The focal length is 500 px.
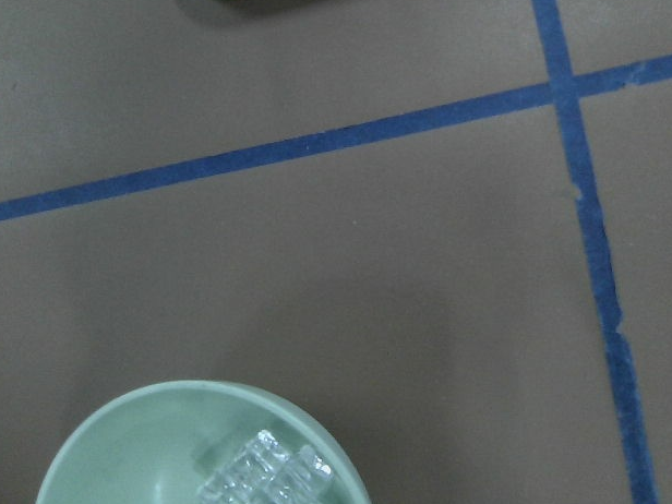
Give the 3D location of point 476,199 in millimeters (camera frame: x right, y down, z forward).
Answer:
(61, -23, 219)

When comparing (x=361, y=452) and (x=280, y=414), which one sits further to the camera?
(x=361, y=452)

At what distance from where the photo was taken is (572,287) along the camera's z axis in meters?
0.21

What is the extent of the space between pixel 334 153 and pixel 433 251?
0.209 ft

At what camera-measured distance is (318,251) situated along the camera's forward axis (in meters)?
0.23

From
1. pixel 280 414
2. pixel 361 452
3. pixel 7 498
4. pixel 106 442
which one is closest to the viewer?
pixel 280 414

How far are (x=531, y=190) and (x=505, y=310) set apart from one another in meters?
0.05

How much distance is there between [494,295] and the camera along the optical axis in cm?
21.5

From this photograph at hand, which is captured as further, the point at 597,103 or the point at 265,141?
the point at 265,141

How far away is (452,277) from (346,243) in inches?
1.93

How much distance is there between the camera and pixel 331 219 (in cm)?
23.0

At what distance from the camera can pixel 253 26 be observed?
0.24 metres

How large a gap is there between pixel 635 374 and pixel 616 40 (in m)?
0.14

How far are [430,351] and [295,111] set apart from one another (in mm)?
126

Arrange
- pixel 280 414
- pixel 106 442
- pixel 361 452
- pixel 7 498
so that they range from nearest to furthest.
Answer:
pixel 280 414 → pixel 106 442 → pixel 361 452 → pixel 7 498

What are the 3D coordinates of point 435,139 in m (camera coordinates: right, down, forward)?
(0.044, -0.050, 0.223)

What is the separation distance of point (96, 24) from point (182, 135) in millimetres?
78

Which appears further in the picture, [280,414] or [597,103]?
[597,103]

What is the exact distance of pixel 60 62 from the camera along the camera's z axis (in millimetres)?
261

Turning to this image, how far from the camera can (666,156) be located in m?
0.20

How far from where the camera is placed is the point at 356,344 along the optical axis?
22.6cm

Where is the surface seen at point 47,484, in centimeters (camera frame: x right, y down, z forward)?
(-10.9, 8.8, 18.9)

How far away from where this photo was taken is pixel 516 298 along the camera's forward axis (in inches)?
8.42
